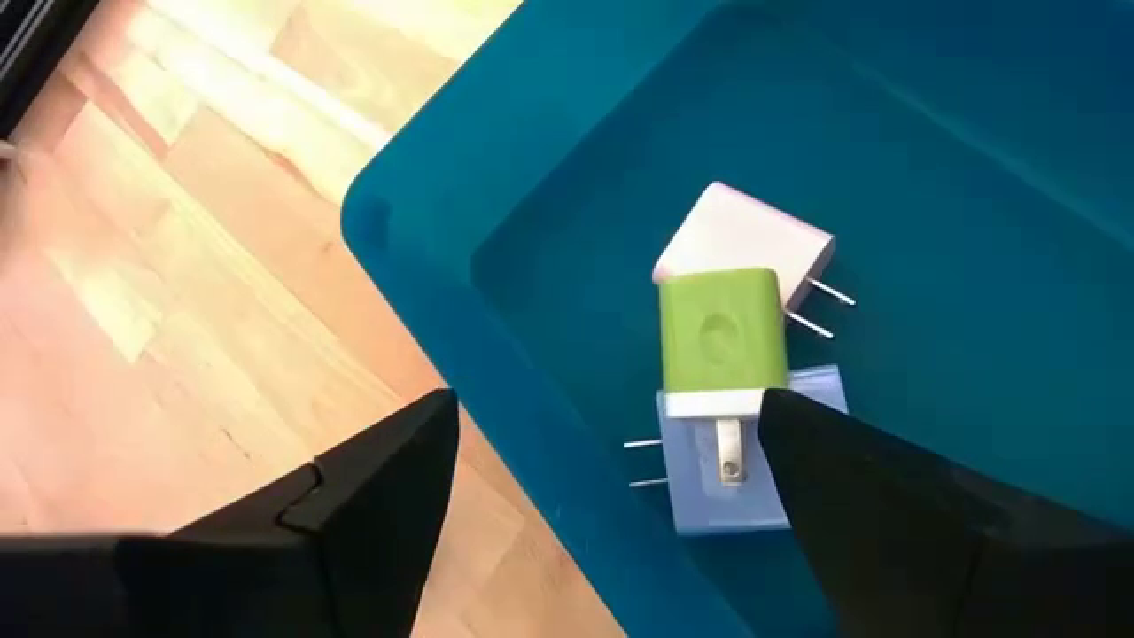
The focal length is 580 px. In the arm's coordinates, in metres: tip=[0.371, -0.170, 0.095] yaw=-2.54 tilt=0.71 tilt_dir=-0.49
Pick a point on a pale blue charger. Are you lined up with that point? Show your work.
Pale blue charger: pixel (700, 504)
Where the gripper would land if lowered vertically: (691, 432)
Gap right in the picture: about 0.001 m
Gap up in the picture: about -0.021 m
Picture right, in the arm's axes = (cos(yaw), sin(yaw)) = (cos(-2.54), sin(-2.54)) = (-0.824, -0.566)
Picture up, in the arm's axes = (-sin(yaw), cos(yaw)) = (0.566, -0.824)
Move = gap right * picture right + gap up * picture up = 0.001 * (-0.824, -0.566) + (-0.021) * (0.566, -0.824) = (-0.013, 0.017) m
Target = tip + move = (0.371, -0.170) + (-0.013, 0.017) = (0.358, -0.153) m
Length of the move = sqrt((-0.013)^2 + 0.017^2) = 0.021 m
Lined up (within 0.02 m)? 0.021 >= 0.02, so no
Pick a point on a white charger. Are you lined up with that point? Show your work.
White charger: pixel (745, 240)
Where the gripper would land if lowered vertically: (691, 432)
Gap right in the picture: about 0.021 m
Gap up in the picture: about 0.060 m
Picture right, in the arm's axes = (cos(yaw), sin(yaw)) = (cos(-2.54), sin(-2.54)) = (-0.824, -0.566)
Picture up, in the arm's axes = (-sin(yaw), cos(yaw)) = (0.566, -0.824)
Move = gap right * picture right + gap up * picture up = 0.021 * (-0.824, -0.566) + 0.060 * (0.566, -0.824) = (0.017, -0.061) m
Target = tip + move = (0.371, -0.170) + (0.017, -0.061) = (0.388, -0.231) m
Length of the move = sqrt(0.017^2 + (-0.061)^2) = 0.063 m
Lined up (within 0.02 m)? 0.063 >= 0.02, so no
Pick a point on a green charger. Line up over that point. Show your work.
Green charger: pixel (722, 334)
Where the gripper would land if lowered vertically: (691, 432)
Gap right in the picture: about 0.013 m
Gap up in the picture: about 0.025 m
Picture right, in the arm's axes = (cos(yaw), sin(yaw)) = (cos(-2.54), sin(-2.54)) = (-0.824, -0.566)
Picture up, in the arm's axes = (-sin(yaw), cos(yaw)) = (0.566, -0.824)
Move = gap right * picture right + gap up * picture up = 0.013 * (-0.824, -0.566) + 0.025 * (0.566, -0.824) = (0.003, -0.028) m
Target = tip + move = (0.371, -0.170) + (0.003, -0.028) = (0.374, -0.198) m
Length of the move = sqrt(0.003^2 + (-0.028)^2) = 0.028 m
Lined up already (within 0.02 m)? 0.028 >= 0.02, so no
